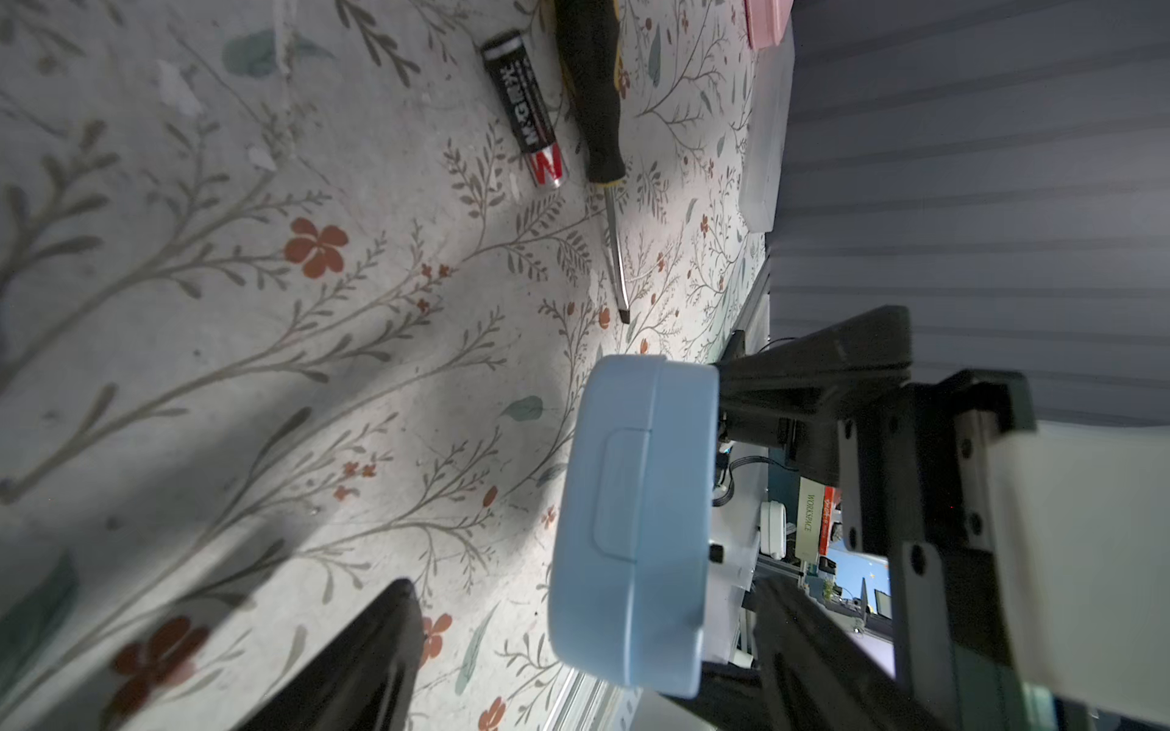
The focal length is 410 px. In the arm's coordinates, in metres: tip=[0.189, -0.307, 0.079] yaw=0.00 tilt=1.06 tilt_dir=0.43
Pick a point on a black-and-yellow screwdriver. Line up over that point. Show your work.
Black-and-yellow screwdriver: at (595, 64)
Going straight down, the gripper lands at: (584, 597)
Error right in the picture ≈ 0.069 m
Error up in the picture ≈ 0.152 m
Picture right, in the arm's axes = (cos(yaw), sin(yaw)) = (cos(0.00), sin(0.00)) = (1.000, 0.000)
Picture up, in the arm's axes = (-sin(yaw), cos(yaw)) = (0.000, 1.000)
Move = error right × picture right + error up × picture up = 0.069 × (1.000, 0.000) + 0.152 × (0.000, 1.000) = (0.069, 0.152) m
New position = tip + move = (0.189, -0.307) + (0.069, 0.152) = (0.258, -0.155) m
Distance to move = √(0.069² + 0.152²) = 0.167 m
Lined up before the move (within 0.02 m)? 0.167 ≥ 0.02, so no
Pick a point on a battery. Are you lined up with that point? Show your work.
Battery: at (506, 56)
Going straight down, the gripper lands at: (584, 597)
Error right in the picture ≈ 0.027 m (measured in the arm's xy plane; from this camera angle, the point appears left of the landing spot)
Error up in the picture ≈ 0.138 m
Picture right, in the arm's axes = (cos(yaw), sin(yaw)) = (cos(0.00), sin(0.00)) = (1.000, 0.000)
Picture up, in the arm's axes = (-sin(yaw), cos(yaw)) = (0.000, 1.000)
Move = error right × picture right + error up × picture up = 0.027 × (1.000, 0.000) + 0.138 × (0.000, 1.000) = (0.027, 0.138) m
New position = tip + move = (0.189, -0.307) + (0.027, 0.138) = (0.216, -0.169) m
Distance to move = √(0.027² + 0.138²) = 0.141 m
Lined up (within 0.02 m)? 0.141 ≥ 0.02, so no
